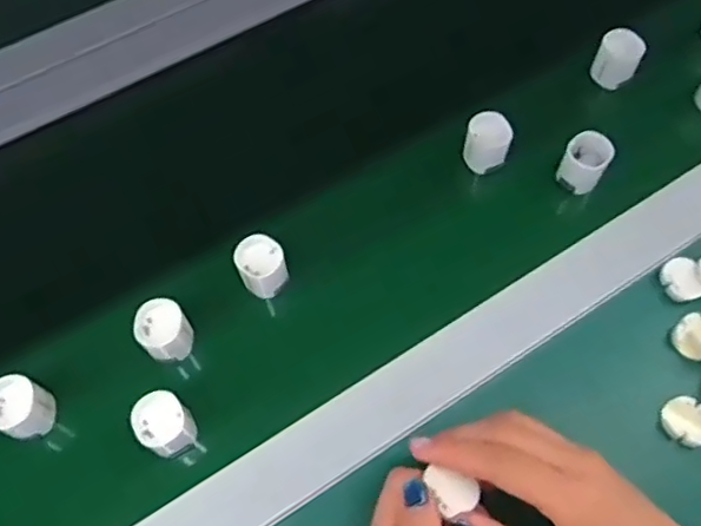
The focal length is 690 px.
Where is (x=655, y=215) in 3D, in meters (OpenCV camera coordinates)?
(0.235, -0.038, 0.529)

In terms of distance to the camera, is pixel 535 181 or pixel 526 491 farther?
pixel 535 181

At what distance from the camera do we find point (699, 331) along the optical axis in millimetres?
426

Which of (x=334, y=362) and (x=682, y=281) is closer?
(x=682, y=281)

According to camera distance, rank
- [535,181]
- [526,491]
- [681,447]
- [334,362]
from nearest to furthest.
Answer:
[526,491], [681,447], [535,181], [334,362]

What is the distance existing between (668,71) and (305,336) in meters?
0.413

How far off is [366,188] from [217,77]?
0.631 ft

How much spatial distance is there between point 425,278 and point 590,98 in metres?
0.227

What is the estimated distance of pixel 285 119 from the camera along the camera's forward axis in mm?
710

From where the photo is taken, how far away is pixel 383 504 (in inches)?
13.84

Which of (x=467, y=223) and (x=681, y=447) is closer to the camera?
(x=681, y=447)

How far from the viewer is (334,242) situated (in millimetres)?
707

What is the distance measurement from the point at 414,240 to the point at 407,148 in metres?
0.092

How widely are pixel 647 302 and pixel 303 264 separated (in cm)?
35.6

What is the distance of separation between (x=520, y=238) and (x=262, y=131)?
0.288m

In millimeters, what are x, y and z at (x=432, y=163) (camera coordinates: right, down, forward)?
(80, -98, 660)

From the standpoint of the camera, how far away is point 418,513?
0.334 meters

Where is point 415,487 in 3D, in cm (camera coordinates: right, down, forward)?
(3.1, 10.7, 34.0)

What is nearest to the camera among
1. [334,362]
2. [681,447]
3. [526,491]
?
[526,491]

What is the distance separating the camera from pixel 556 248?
60.1 cm

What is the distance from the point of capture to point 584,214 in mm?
575

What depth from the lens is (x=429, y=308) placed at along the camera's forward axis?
683 mm

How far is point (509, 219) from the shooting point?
62.2 centimetres
